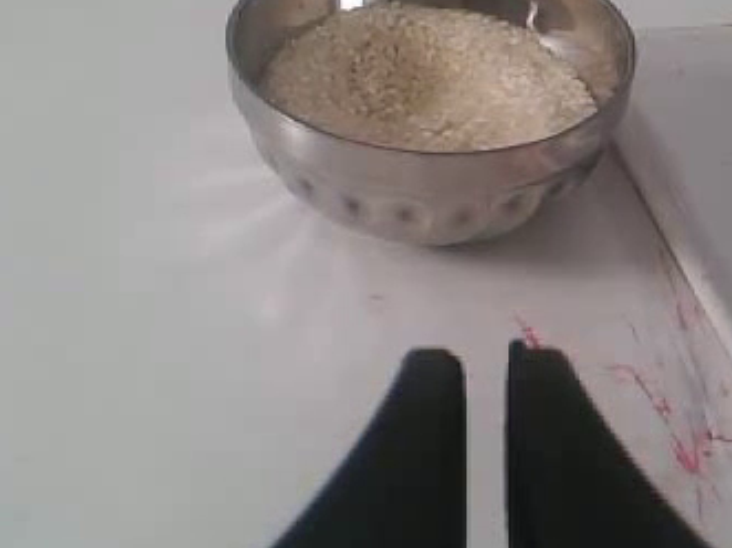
**Question:** Please tell me the depth of point x=275, y=423 as seen from the camera. A rough figure will do. Write numbers in words.
**Answer:** thirty-six centimetres

**Question:** Guess how far point x=419, y=96 is from the lens. A rough figure will do. Write numbers in words.
**Answer:** forty-three centimetres

**Question:** How far away from the viewer does point x=629, y=32 sit? A rough figure will do. Write numbers in words.
**Answer:** forty centimetres

**Question:** What's the depth to point x=80, y=431? A rough figure will do. Write numbers in words.
**Answer:** thirty-six centimetres

**Question:** I'm wondering how far point x=213, y=122 is from point x=684, y=465. A rough figure will do. Write numbers in words.
**Answer:** twenty-five centimetres

**Question:** Depth estimate for point x=213, y=122, please. A rough figure will do. Write numbers in words.
**Answer:** forty-eight centimetres

**Question:** Find the distance between point x=677, y=74 and the camera. A rough figure will do. Write numbers in words.
**Answer:** fifty centimetres

